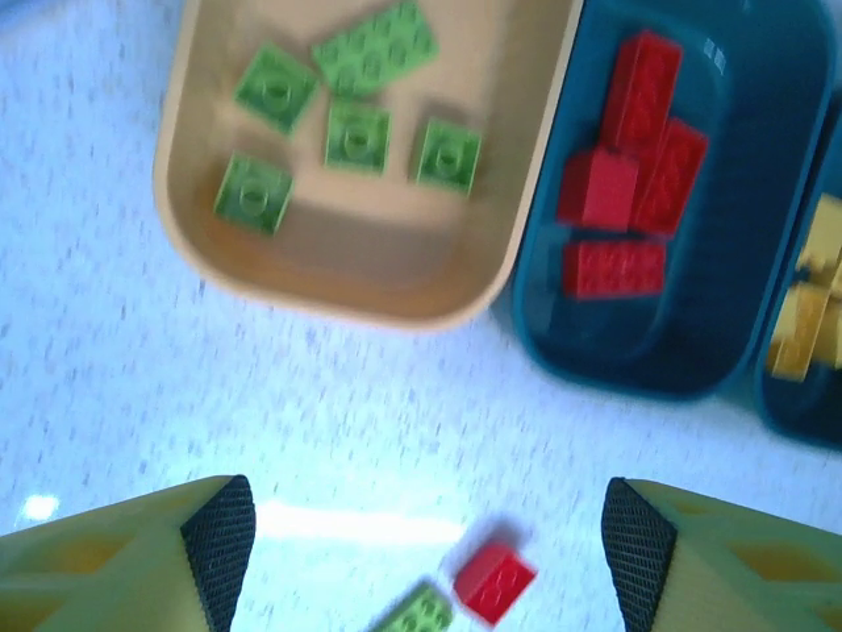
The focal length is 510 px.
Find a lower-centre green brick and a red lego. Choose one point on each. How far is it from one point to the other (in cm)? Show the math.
Lower-centre green brick: pixel (358, 128), depth: about 26.2 cm
Red lego: pixel (490, 585), depth: about 32.9 cm
Difference in the image plane: about 28.1 cm
Depth difference = 32.9 - 26.2 = 6.7 cm
Distance = sqrt(difference in the image plane^2 + depth difference^2) = sqrt(28.1^2 + 6.7^2) = 28.9 cm
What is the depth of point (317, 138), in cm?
27.7
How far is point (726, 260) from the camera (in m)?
0.326
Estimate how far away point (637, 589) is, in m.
0.079
